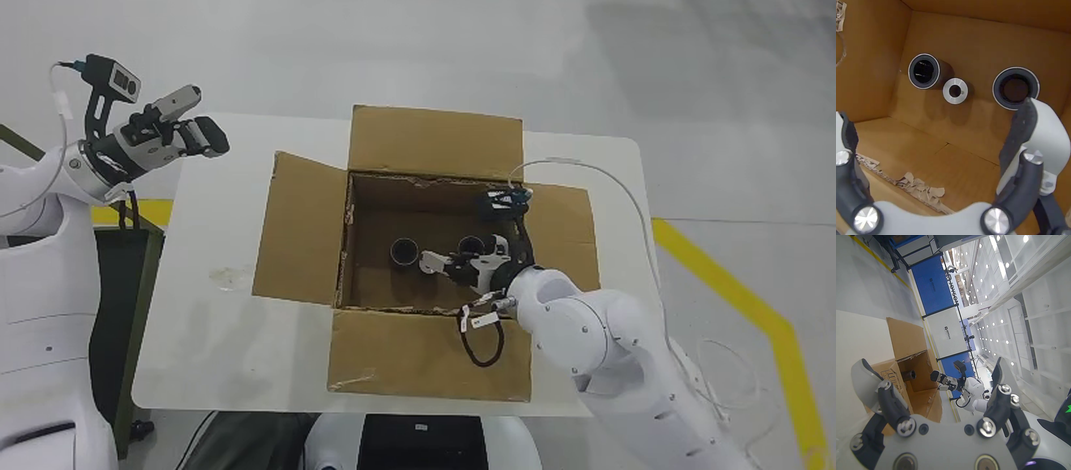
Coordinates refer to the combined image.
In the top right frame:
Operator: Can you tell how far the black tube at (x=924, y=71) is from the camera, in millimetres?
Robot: Estimated at 267 mm.
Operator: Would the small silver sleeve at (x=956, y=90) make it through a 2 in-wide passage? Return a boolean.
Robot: True
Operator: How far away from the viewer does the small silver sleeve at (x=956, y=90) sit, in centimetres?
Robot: The depth is 26.1 cm.
